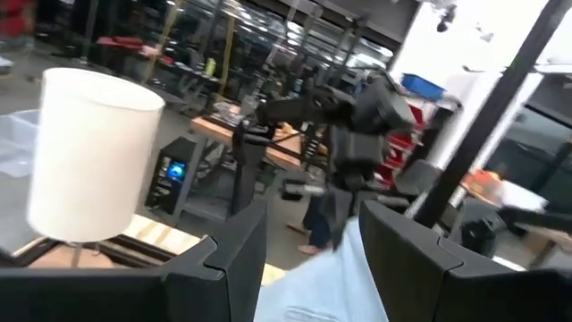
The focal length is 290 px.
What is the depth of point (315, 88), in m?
0.49
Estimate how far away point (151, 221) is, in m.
0.83
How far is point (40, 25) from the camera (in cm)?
412.2
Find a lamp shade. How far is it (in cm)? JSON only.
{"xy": [100, 112], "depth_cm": 39.8}
